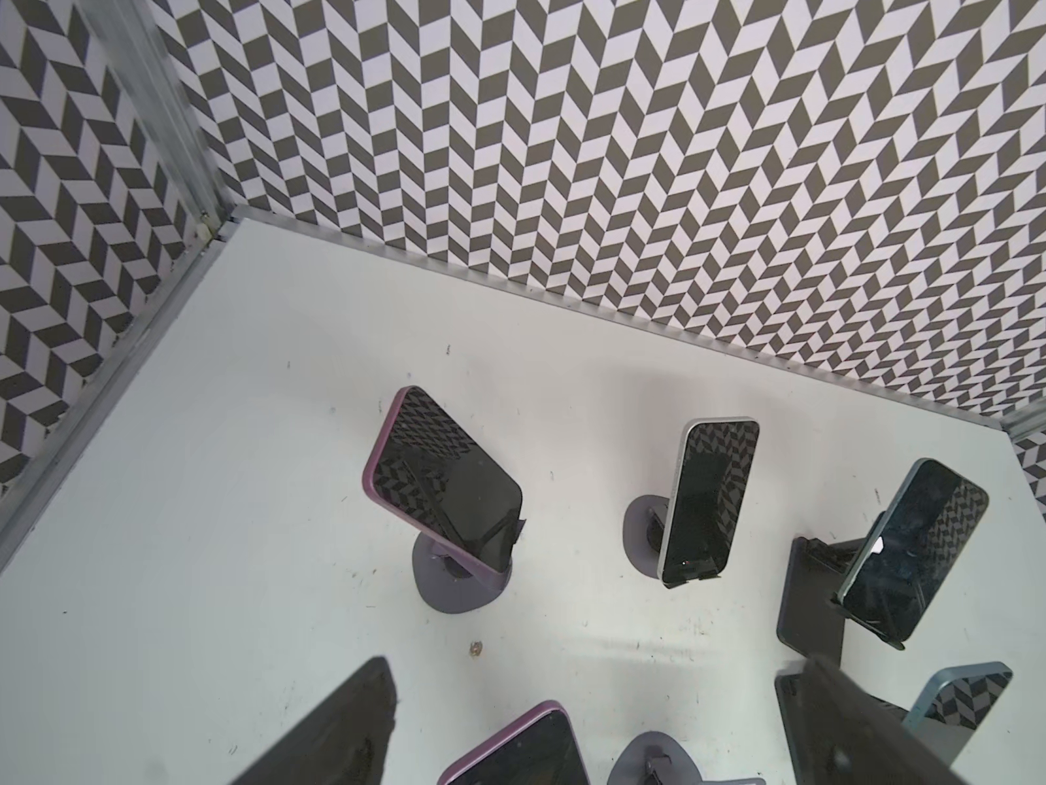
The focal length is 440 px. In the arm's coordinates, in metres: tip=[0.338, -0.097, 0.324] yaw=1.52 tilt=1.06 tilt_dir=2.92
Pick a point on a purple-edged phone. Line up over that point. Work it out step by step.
Purple-edged phone: at (429, 475)
Where the gripper would land: (463, 703)
Offset right in the picture: about -0.048 m
Offset up in the picture: about 0.114 m
Picture right, in the arm's axes = (cos(yaw), sin(yaw)) = (cos(1.52), sin(1.52)) = (0.051, 0.999)
Picture up, in the arm's axes = (-sin(yaw), cos(yaw)) = (-0.999, 0.051)
Move = offset right * picture right + offset up * picture up = -0.048 * (0.051, 0.999) + 0.114 * (-0.999, 0.051) = (-0.116, -0.042) m
New position = tip + move = (0.338, -0.097) + (-0.116, -0.042) = (0.222, -0.139) m
Length of the move = sqrt((-0.116)^2 + (-0.042)^2) = 0.123 m
Lined up to begin with (within 0.02 m)? 0.123 >= 0.02, so no
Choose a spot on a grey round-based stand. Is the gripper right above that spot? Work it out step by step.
Grey round-based stand: at (642, 554)
Where the gripper would land: (463, 703)
Offset right in the picture: about 0.160 m
Offset up in the picture: about 0.122 m
Picture right, in the arm's axes = (cos(yaw), sin(yaw)) = (cos(1.52), sin(1.52)) = (0.051, 0.999)
Picture up, in the arm's axes = (-sin(yaw), cos(yaw)) = (-0.999, 0.051)
Move = offset right * picture right + offset up * picture up = 0.160 * (0.051, 0.999) + 0.122 * (-0.999, 0.051) = (-0.114, 0.166) m
New position = tip + move = (0.338, -0.097) + (-0.114, 0.166) = (0.224, 0.069) m
Length of the move = sqrt((-0.114)^2 + 0.166^2) = 0.201 m
Lined up (within 0.02 m)? 0.201 >= 0.02, so no
